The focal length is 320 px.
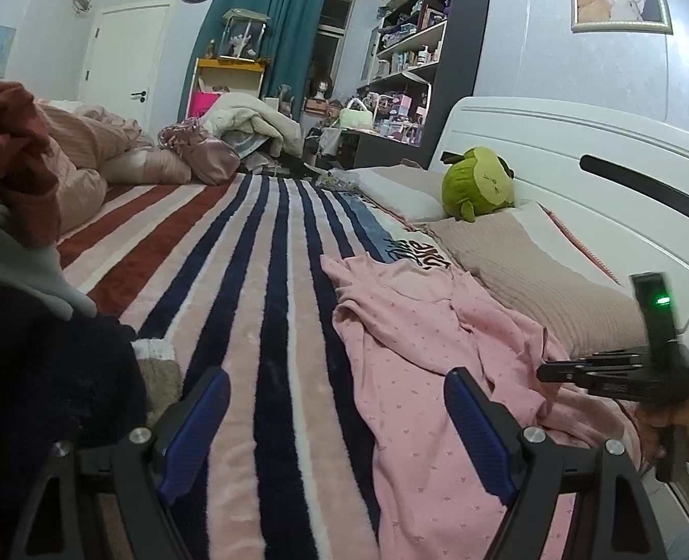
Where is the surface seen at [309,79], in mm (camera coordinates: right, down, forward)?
(-322, -1930, 2573)

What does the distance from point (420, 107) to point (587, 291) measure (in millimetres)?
1885

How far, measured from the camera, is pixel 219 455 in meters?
0.19

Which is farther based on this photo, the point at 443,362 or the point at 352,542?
the point at 443,362

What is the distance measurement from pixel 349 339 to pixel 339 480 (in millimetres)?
177

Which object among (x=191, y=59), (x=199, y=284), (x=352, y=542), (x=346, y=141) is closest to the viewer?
(x=352, y=542)

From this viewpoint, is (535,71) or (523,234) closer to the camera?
(523,234)

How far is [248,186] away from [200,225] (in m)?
0.48

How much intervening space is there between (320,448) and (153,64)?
3363 millimetres

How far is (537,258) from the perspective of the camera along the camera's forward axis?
641 mm

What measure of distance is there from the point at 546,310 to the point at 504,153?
0.91 m

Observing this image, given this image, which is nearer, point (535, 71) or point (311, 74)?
point (535, 71)

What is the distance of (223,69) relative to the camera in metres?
2.15

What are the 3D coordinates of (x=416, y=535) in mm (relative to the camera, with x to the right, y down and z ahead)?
(50, 174, 159)

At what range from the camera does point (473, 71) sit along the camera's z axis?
137.7 centimetres

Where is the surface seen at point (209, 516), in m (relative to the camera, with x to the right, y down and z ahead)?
(-0.086, 0.152, 0.146)

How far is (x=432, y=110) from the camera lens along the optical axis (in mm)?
1451

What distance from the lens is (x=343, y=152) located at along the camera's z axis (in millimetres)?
1670

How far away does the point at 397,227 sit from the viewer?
3.039 feet

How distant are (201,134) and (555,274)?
1.04 meters

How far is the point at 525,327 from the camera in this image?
0.41 meters

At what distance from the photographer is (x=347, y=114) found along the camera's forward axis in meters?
1.94

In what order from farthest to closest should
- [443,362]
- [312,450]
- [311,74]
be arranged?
[311,74] → [443,362] → [312,450]
